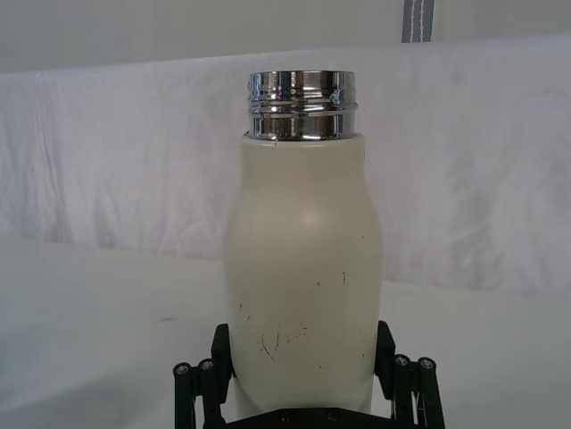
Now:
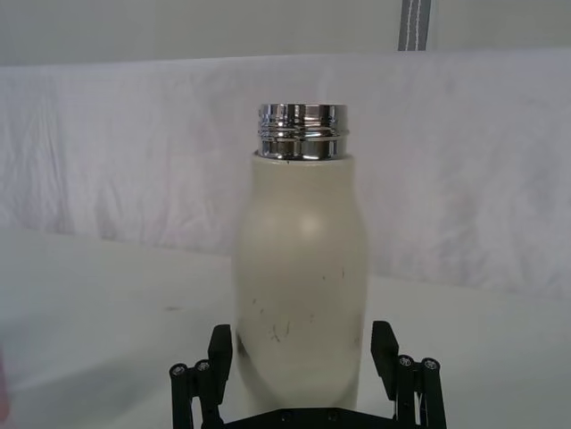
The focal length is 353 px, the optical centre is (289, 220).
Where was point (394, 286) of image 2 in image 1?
[404, 290]
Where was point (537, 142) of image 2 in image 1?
[553, 135]
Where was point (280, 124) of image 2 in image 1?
[273, 97]
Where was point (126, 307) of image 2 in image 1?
[120, 317]
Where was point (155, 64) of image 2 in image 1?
[151, 66]
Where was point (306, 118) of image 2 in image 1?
[305, 88]
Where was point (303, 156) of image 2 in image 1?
[302, 136]
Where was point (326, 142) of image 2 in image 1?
[330, 117]
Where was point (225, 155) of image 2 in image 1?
[224, 157]
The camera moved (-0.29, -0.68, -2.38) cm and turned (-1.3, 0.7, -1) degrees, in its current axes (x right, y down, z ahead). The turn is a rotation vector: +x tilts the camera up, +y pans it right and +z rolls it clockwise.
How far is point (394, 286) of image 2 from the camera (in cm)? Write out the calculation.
Match in image 1: (404, 290)
Lens distortion: small
Without the rotation = (404, 290) rotated by (1.3, -0.7, 1) degrees = (398, 283)
Shift in x = 398 - 394 = 4 px, too small to triangulate
Estimated depth ~ 47.7 cm
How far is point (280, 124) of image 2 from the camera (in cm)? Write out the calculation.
Match in image 1: (273, 97)
Lens distortion: small
Without the rotation = (273, 97) rotated by (1.3, -0.7, 1) degrees = (271, 88)
Shift in y = 88 - 124 = -36 px
Pixels from centre = 88 - 220 = -132 px
Depth = (focal length * move down - pixels from centre * move ahead) / shift = (353 * (-0.68) - (-132) * (-2.38)) / (-36) = (-240.04 - 314.16) / (-36) = -554.2 / (-36) = 15.4 cm
